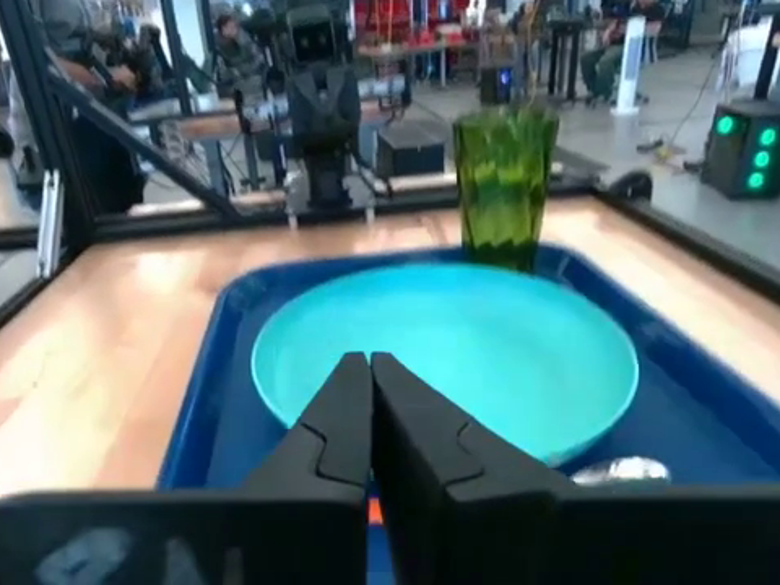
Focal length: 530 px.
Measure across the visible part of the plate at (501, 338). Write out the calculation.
Actual size ≈ 24.6 cm
Opposite edges: (262, 329), (635, 382)
Size in pixels = √((635 - 262)² + (382 - 329)²) = 377 px
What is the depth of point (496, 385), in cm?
34.4
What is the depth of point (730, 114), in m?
2.948
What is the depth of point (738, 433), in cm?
30.0
